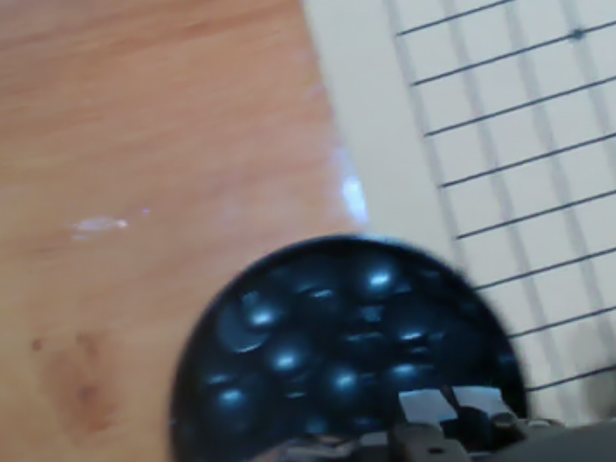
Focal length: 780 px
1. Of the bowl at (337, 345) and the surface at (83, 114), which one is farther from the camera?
surface at (83, 114)
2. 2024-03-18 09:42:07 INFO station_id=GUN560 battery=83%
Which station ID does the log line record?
Station ID GUN560
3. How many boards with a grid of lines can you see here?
There is one board with a grid of lines.
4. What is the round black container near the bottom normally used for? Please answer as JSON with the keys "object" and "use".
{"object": "round black container", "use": "holding small items"}
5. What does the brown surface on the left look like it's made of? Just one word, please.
Wood
